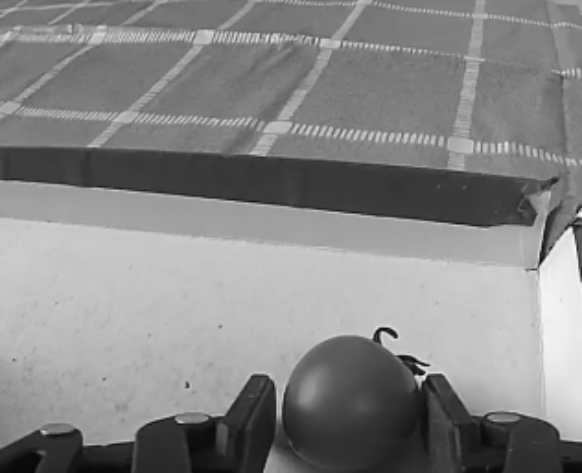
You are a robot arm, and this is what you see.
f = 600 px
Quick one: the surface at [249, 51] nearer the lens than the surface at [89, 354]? No
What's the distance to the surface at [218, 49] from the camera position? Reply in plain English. It's about 40.1 centimetres away.
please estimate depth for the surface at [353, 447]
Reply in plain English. 12.7 centimetres from the camera.
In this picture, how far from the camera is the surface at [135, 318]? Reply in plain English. Somewhere near 21.0 centimetres.
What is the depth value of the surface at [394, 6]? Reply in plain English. Somewhere near 45.5 centimetres.
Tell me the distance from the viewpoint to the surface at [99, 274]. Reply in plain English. It's about 22.9 centimetres away.
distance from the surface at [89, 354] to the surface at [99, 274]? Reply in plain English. Straight line: 4.0 centimetres.
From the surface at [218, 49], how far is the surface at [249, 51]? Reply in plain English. I'd say 2.3 centimetres.
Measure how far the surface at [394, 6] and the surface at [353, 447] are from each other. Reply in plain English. That's roughly 40.3 centimetres.
